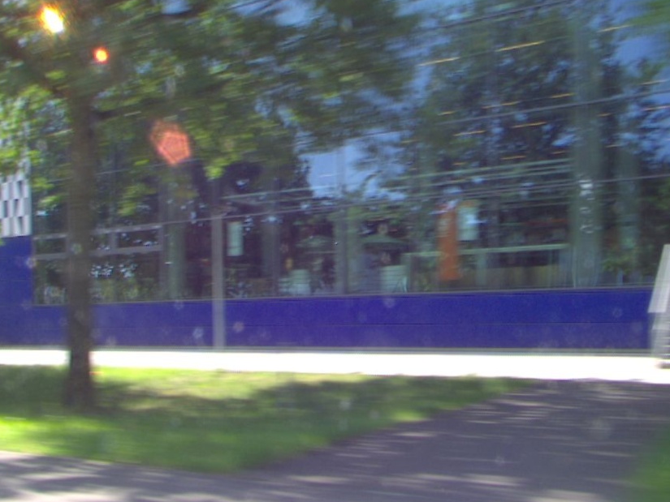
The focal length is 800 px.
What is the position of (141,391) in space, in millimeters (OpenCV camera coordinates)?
(-4149, 2901, 16846)

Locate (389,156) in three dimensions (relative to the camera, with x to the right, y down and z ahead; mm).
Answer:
(964, -1590, 14357)

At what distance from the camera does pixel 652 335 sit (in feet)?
72.6

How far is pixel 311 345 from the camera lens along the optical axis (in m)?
27.6

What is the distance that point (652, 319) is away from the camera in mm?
22135

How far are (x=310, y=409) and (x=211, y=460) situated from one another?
5697 mm

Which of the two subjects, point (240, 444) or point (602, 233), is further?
point (602, 233)

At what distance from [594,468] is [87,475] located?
466 centimetres

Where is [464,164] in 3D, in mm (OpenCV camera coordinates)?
(5370, -3408, 33523)

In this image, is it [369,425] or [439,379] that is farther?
[439,379]

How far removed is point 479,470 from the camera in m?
7.12

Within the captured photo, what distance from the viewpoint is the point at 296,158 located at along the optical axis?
15535 mm

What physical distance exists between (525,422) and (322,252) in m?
34.3

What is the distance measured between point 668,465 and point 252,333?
23297 millimetres

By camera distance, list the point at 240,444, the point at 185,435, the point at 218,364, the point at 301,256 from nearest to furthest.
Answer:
the point at 240,444 < the point at 185,435 < the point at 218,364 < the point at 301,256

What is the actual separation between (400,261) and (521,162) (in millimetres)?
7474

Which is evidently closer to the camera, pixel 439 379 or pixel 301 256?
pixel 439 379

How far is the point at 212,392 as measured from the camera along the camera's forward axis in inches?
637

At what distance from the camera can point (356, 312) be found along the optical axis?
26775mm

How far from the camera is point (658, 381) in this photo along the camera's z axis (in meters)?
15.4

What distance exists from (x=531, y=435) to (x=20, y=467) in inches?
218

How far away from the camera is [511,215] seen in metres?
36.3

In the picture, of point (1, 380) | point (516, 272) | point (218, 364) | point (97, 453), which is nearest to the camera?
point (97, 453)
